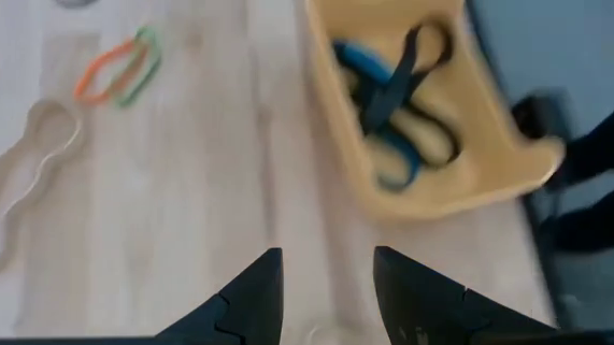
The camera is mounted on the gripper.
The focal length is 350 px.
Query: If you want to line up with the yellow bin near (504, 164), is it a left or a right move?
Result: Right
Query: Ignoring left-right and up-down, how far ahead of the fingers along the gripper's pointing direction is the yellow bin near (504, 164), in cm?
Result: 17.7 centimeters
